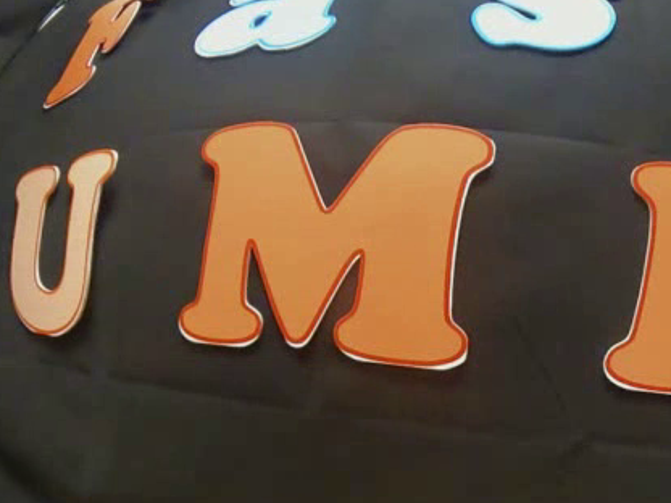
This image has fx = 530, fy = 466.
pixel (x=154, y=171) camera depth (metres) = 0.686
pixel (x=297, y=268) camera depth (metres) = 0.582
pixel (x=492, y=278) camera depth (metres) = 0.524
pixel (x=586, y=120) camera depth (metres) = 0.539
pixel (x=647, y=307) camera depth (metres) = 0.473
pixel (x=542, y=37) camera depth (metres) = 0.586
